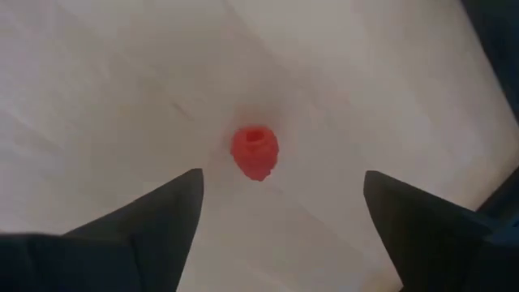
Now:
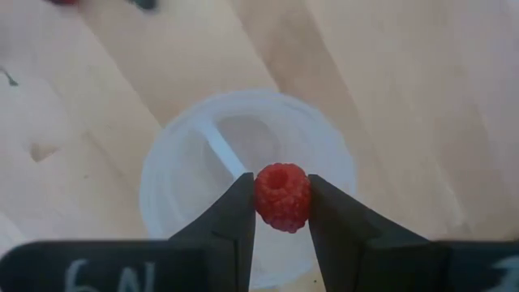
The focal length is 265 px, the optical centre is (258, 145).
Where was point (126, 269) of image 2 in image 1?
on the gripper
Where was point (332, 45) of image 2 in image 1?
out of view
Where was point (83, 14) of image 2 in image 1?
out of view
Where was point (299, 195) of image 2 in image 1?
moved
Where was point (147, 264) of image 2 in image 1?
on the gripper
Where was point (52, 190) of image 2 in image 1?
out of view
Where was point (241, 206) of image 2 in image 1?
on the gripper
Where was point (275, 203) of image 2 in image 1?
moved
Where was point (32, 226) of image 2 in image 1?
out of view
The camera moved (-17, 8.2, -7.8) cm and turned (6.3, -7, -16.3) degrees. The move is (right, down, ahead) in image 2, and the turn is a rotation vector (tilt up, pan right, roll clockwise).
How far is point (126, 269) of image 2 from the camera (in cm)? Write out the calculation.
Same point in image 1: it moves with the camera, so can't triangulate
Depth by eye ≈ 3.7 cm
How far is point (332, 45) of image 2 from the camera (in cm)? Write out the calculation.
Same point in image 1: out of view, so can't triangulate
Depth by eye ≈ 19.9 cm
